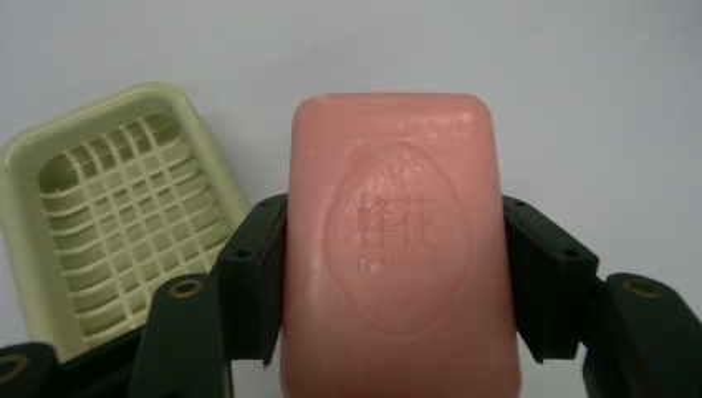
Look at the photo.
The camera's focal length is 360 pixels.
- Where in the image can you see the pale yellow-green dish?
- [108, 216]
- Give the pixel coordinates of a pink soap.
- [401, 249]
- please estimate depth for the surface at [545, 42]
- 22.3 cm
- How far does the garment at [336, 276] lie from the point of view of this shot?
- no garment in view
